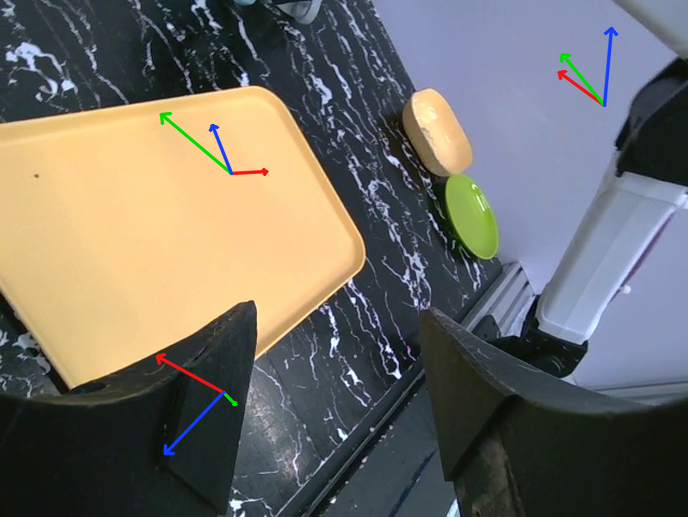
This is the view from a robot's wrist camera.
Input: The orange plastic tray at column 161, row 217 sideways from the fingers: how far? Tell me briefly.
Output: It's 0.142 m to the left.
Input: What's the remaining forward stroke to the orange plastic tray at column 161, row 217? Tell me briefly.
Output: 0.154 m more.
